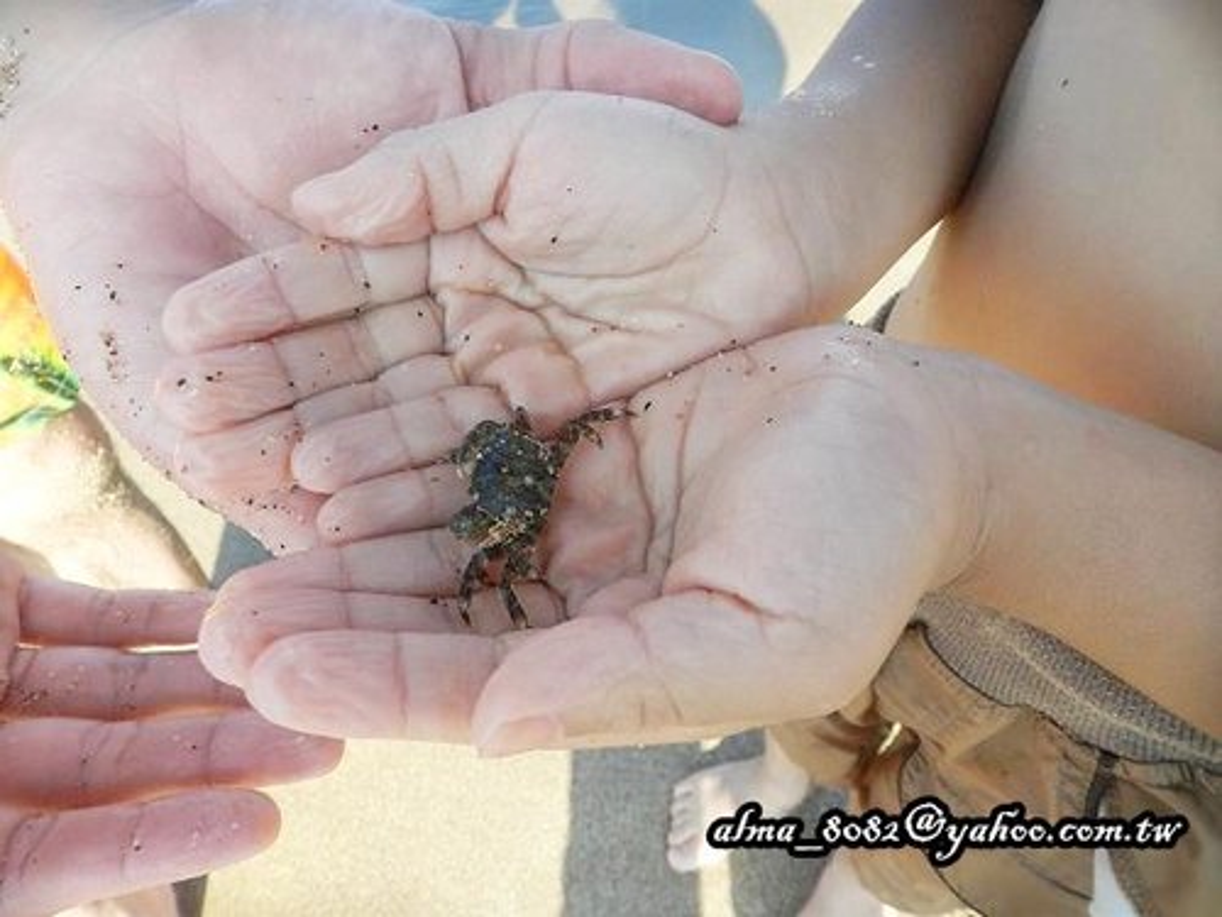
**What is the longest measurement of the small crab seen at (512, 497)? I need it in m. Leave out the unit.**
0.036

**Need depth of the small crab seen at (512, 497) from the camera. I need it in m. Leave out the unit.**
0.264

